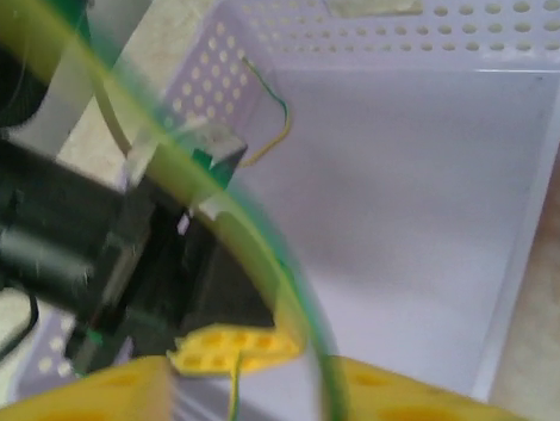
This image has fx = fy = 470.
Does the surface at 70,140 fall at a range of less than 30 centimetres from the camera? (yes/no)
no
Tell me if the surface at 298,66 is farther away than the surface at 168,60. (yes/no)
no
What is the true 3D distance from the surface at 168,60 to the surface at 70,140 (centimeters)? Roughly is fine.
15 centimetres
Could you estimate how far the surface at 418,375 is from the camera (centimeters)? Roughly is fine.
26 centimetres
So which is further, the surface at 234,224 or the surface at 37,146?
the surface at 37,146
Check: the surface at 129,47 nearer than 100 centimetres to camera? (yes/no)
yes
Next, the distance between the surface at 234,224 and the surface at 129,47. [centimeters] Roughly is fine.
45 centimetres
